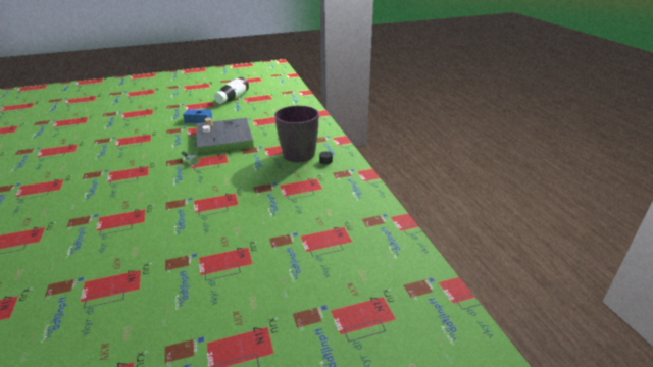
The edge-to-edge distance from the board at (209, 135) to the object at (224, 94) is 0.130 m.
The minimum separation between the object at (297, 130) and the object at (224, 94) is 0.294 m.
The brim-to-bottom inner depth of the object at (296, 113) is 0.089 m.
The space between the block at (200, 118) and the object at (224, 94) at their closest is 0.074 m.
